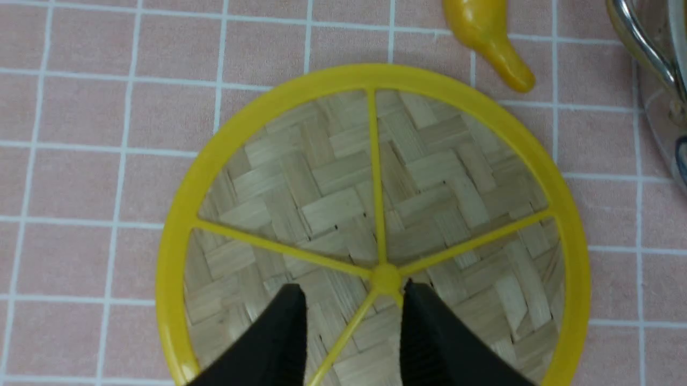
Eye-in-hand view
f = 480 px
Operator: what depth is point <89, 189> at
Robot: 25.4 cm
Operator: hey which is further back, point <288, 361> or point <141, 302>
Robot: point <141, 302>
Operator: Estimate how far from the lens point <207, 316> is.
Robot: 23.3 cm
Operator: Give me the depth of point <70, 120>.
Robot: 25.7 cm
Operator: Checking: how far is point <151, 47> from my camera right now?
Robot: 26.4 cm
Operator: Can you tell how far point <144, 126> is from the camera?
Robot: 25.9 cm
